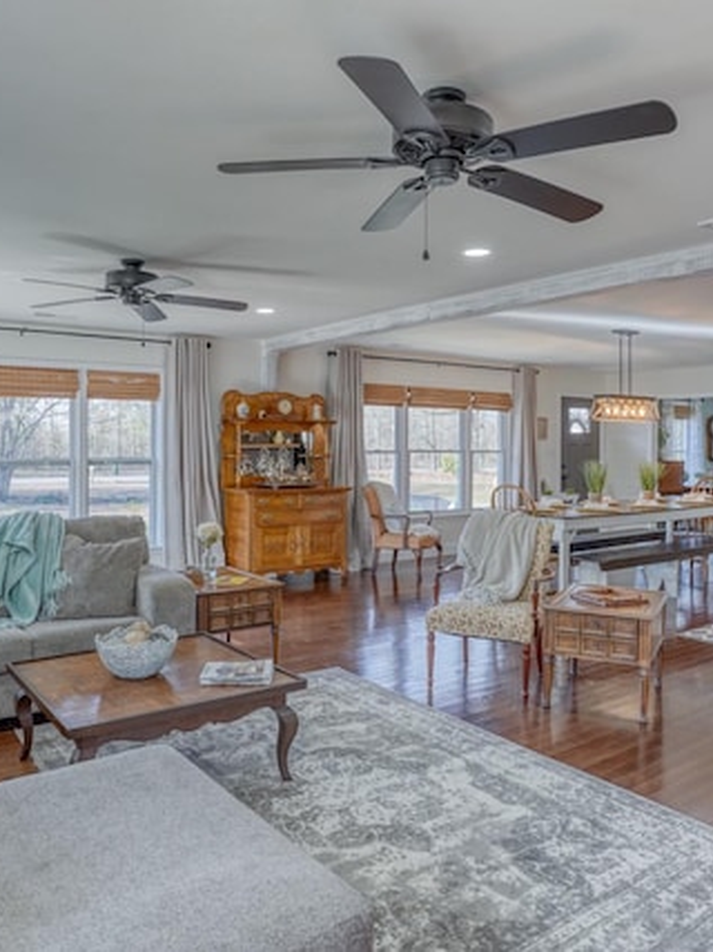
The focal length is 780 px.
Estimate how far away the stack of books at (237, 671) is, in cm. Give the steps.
Edges: (200, 672), (274, 672)
Actual span ~ 29.2 cm
Span in pixels = 274 - 200 = 74 px
Depth = focal length * actual span / span in pixels = 780 * 29.2 / 74 = 307.8 cm
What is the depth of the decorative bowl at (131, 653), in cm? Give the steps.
Edges: (94, 643), (177, 643)
Actual span ~ 32.6 cm
Span in pixels = 177 - 94 = 83 px
Depth = focal length * actual span / span in pixels = 780 * 32.6 / 83 = 306.4 cm
